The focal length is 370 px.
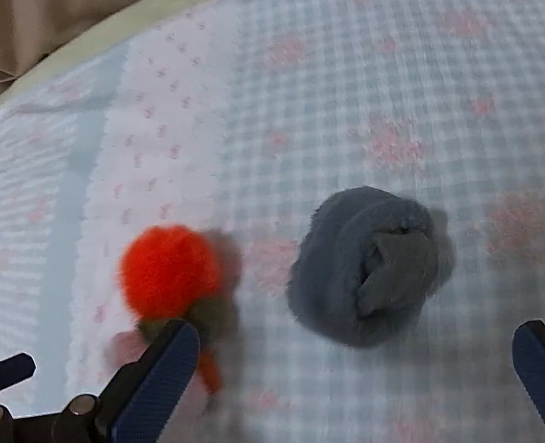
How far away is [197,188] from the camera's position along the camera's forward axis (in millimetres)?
316

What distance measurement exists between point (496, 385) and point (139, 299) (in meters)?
0.23

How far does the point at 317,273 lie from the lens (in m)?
0.17

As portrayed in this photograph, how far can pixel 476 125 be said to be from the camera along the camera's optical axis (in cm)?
23.8

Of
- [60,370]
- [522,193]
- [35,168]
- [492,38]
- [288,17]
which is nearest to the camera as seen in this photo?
[522,193]

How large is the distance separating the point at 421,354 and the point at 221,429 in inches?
5.85

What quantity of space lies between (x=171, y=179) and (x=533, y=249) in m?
0.30

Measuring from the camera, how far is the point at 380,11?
12.42 inches

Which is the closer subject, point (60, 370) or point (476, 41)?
point (476, 41)

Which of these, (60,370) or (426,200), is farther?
(60,370)

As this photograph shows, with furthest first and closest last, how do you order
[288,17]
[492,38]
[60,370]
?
[288,17] > [60,370] > [492,38]

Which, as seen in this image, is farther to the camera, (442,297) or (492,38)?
(492,38)

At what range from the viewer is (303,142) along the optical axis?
0.29 m

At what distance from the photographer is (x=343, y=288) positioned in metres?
0.16

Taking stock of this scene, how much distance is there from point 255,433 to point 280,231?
145mm

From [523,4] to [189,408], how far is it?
0.46 m

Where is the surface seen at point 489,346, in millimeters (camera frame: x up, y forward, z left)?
(-77, 184, -125)

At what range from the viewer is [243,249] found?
277mm

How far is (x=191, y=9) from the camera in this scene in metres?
0.43

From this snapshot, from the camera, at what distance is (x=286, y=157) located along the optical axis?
291 mm

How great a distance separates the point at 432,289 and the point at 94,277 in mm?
301

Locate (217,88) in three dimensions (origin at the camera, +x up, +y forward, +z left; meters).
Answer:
(0.131, 0.354, 0.059)

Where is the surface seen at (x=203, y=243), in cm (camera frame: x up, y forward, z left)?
(-1.6, 25.7, 4.9)
